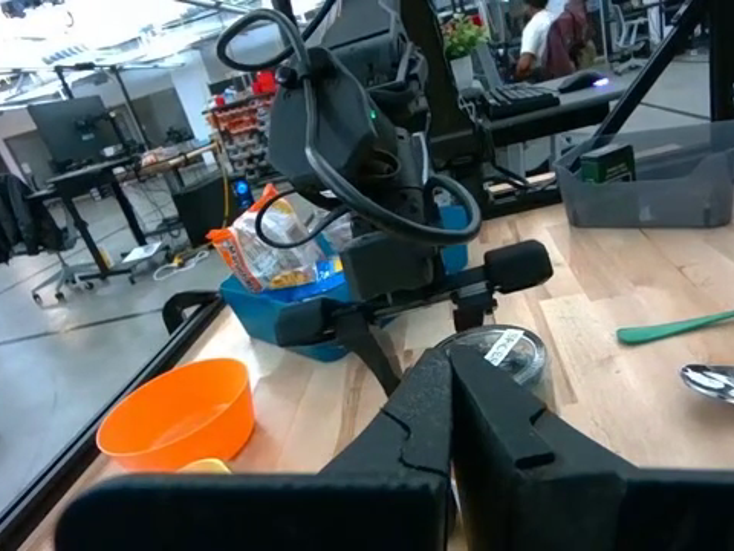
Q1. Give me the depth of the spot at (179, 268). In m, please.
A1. 4.14

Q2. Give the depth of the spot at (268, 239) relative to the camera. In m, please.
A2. 0.54

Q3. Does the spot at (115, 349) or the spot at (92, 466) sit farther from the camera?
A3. spot at (115, 349)

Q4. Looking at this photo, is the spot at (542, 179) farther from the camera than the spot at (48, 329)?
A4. no

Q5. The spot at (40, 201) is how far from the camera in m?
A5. 3.76

